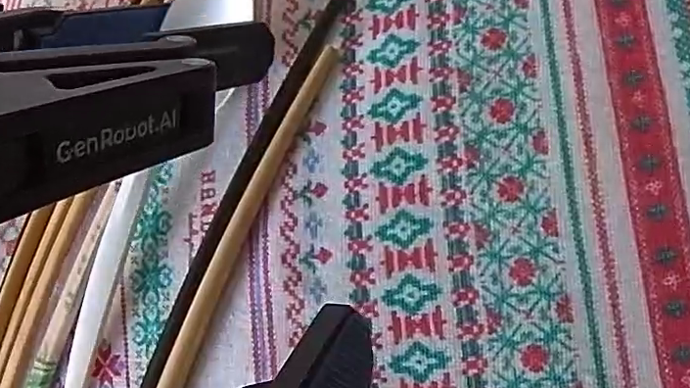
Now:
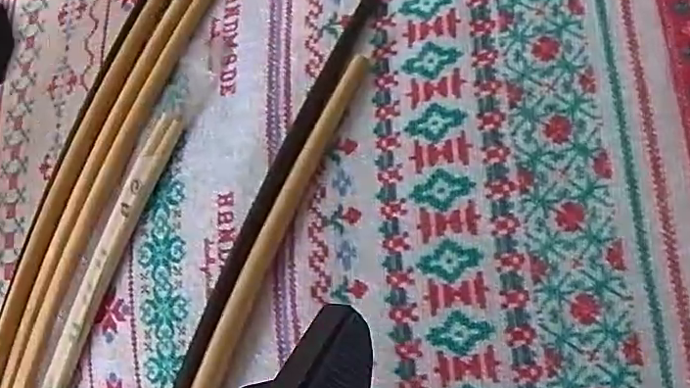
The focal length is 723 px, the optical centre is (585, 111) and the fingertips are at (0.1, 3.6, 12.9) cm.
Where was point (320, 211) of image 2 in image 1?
[291, 186]
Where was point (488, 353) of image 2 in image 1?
[436, 312]
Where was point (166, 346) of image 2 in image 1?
[152, 311]
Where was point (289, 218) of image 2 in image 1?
[263, 193]
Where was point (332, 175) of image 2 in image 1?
[303, 154]
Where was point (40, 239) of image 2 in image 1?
[41, 215]
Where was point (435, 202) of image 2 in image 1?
[392, 177]
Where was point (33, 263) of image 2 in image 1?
[34, 237]
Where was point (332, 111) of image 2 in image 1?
[304, 96]
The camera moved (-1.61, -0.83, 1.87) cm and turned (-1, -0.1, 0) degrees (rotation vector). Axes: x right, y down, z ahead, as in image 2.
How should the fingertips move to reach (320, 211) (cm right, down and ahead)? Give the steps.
Match in image 1: (291, 186)
Lens distortion: noticeable, but triangulation still works here
With the camera's turn undone = (291, 186) rotated by (1, 0.1, 0) degrees = (293, 173)
Shift in y = 173 − 211 = -38 px
Pixels from centre = 173 − 111 = 62 px
Depth = (focal length × move down − pixels from centre × move ahead) ÷ shift = (723 × (-0.83) − 62 × 1.87) ÷ (-38) = (-600.09 − 115.94) ÷ (-38) = -716.03 ÷ (-38) = 18.8 cm
Right of the camera ≈ -7.3 cm
Down from the camera ≈ 2.8 cm
From the fingertips = (right, down, depth) − fingertips = (-7.3, 2.8, 18.8) − (0.1, 3.6, 12.9) = (-7.4, -0.8, 5.9) cm
Would closing now pinch that exact spot? no
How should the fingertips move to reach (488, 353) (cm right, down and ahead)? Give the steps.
Match in image 1: (436, 312)
Lens distortion: small
With the camera's turn undone = (436, 312) rotated by (1, 0.1, 0) degrees = (438, 298)
Shift in y = 298 − 353 = -55 px
Pixels from centre = 298 − 111 = 187 px
Depth = (focal length × move down − pixels from centre × move ahead) ÷ shift = (723 × (-0.83) − 187 × 1.87) ÷ (-55) = (-600.09 − 349.69) ÷ (-55) = -949.78 ÷ (-55) = 17.3 cm
Right of the camera ≈ -2.4 cm
Down from the camera ≈ 6.1 cm
From the fingertips = (right, down, depth) − fingertips = (-2.4, 6.1, 17.3) − (0.1, 3.6, 12.9) = (-2.5, 2.5, 4.4) cm
Would closing now pinch that exact spot? no
